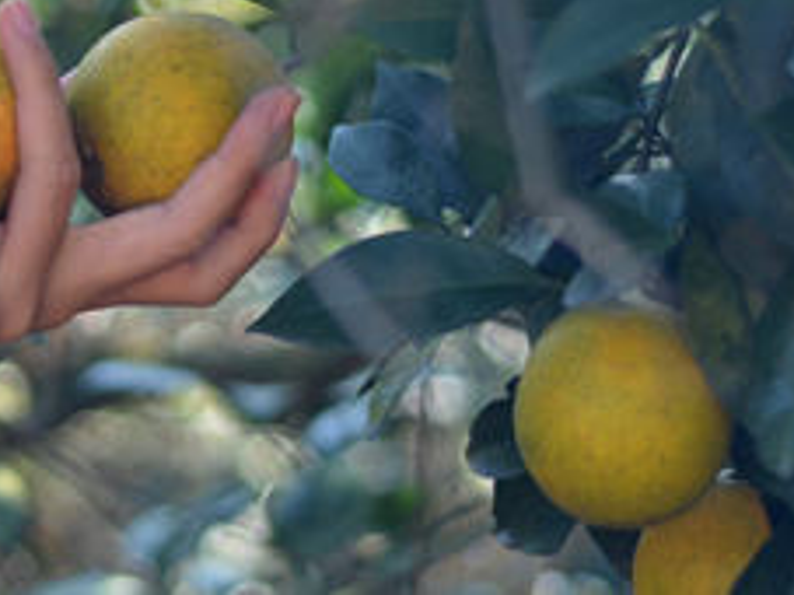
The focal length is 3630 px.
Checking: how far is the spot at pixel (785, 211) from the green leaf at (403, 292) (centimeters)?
Approx. 12.2 cm.

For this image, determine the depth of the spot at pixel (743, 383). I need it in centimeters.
Approx. 104.7 cm.

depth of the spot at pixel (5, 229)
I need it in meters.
Approx. 1.100 m.

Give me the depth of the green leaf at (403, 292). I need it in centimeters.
Approx. 108.0 cm.

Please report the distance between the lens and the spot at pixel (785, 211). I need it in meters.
Approx. 1.017 m.

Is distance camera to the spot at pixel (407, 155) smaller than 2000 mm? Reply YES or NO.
YES.

